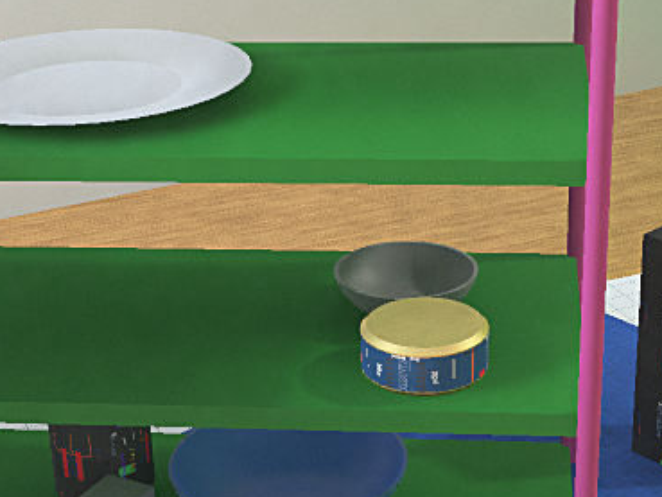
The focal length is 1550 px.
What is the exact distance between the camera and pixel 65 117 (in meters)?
0.976

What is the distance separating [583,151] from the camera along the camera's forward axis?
0.921 meters

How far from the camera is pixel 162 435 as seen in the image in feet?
4.287

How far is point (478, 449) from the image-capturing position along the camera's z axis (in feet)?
4.155

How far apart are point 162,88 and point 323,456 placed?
34.6cm

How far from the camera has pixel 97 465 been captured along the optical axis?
1.178 m

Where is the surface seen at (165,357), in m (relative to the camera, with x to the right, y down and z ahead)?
(-0.113, 0.075, 1.064)

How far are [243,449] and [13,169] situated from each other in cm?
37.3

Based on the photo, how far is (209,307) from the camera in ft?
3.729

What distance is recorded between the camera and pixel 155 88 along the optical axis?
1.051 m

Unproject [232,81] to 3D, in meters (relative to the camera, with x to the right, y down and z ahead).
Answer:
(-0.065, -0.110, 1.027)

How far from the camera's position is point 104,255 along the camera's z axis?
123.3 centimetres
